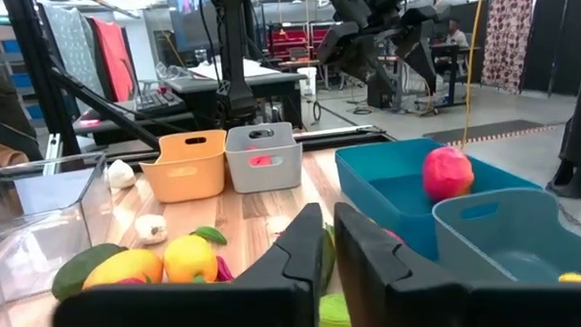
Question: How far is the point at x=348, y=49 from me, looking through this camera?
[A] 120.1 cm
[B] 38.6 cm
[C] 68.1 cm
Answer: B

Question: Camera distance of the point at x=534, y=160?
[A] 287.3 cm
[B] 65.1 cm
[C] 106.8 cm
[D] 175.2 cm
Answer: A

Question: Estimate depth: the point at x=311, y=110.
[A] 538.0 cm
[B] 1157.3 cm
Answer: A

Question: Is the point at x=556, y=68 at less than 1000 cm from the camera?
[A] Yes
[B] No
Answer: A

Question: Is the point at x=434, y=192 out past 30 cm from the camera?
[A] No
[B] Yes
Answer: B

